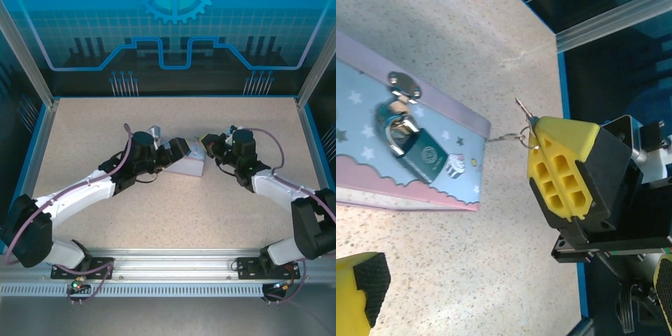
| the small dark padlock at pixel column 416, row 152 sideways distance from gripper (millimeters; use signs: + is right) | -61 |
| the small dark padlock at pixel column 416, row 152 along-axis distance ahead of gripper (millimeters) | 77 |
